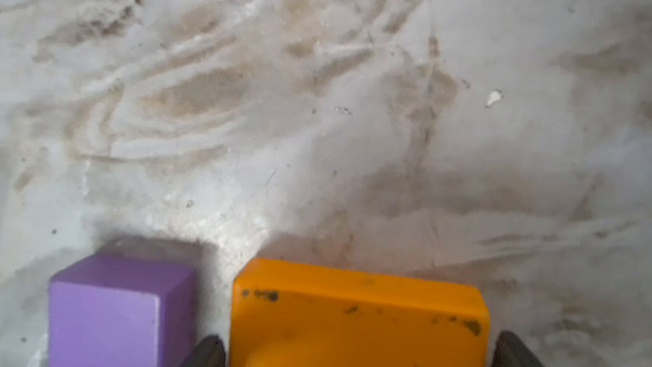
**If the image were wrongly displayed as its mirror image, which way would one look from the purple wooden cube at pixel (112,330) to find the amber-yellow rectangular block at pixel (355,304), left or right?**
left

**Which would be the incorrect pick if the instruction was 'take the one on the left in this view', the amber-yellow rectangular block at pixel (355,304) or the purple wooden cube at pixel (112,330)?**
the amber-yellow rectangular block

